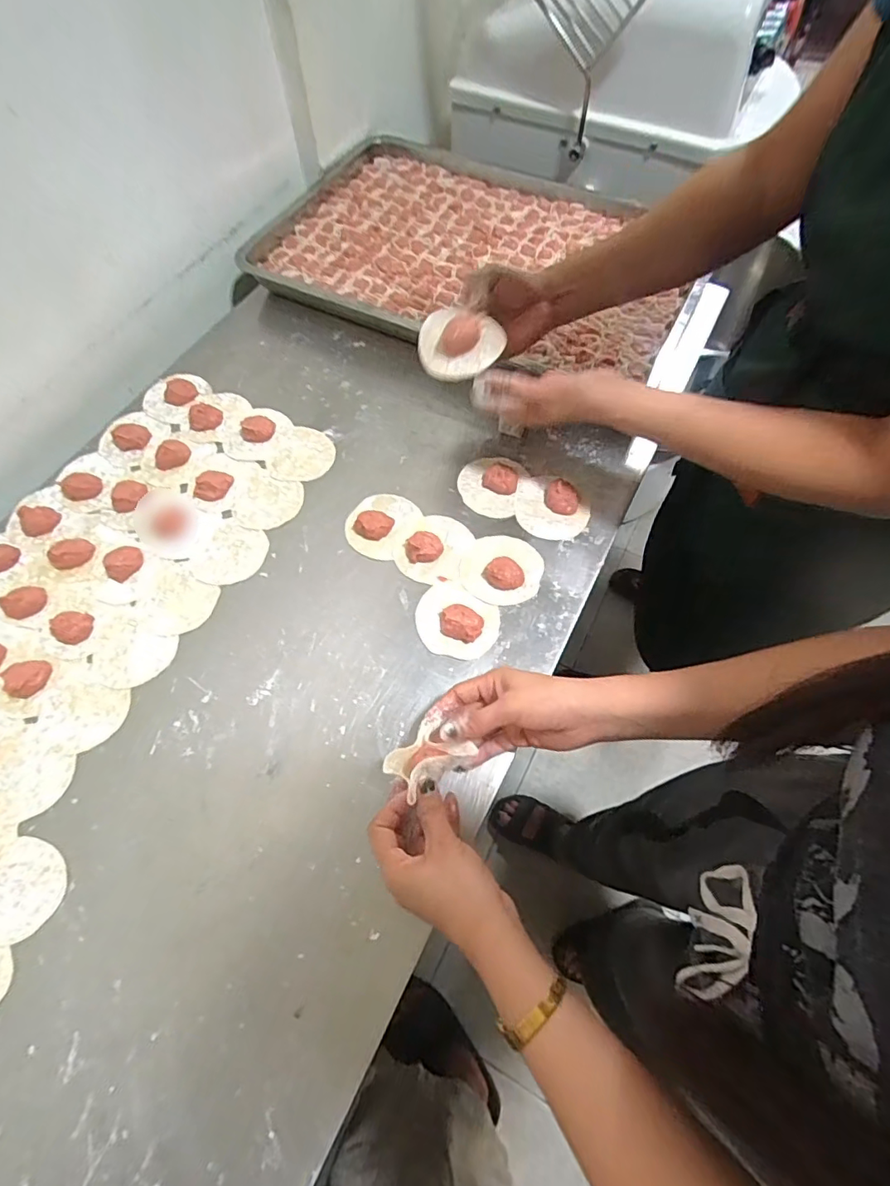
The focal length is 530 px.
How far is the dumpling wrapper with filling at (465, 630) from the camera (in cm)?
51.2
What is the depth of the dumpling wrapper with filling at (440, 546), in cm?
55.0
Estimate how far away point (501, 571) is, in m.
0.53
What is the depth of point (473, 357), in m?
0.50
